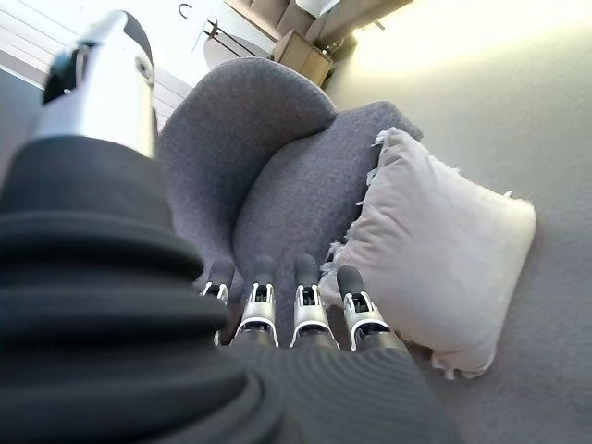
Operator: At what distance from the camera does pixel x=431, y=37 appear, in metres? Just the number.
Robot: 1.20
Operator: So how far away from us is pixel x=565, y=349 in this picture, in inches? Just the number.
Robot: 20
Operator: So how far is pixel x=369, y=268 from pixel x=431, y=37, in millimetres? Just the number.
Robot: 1148
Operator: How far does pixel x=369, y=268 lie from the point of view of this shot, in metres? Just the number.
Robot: 0.53
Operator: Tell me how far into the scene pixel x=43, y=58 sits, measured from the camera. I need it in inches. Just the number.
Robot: 60
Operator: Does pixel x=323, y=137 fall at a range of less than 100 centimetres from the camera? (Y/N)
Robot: Y
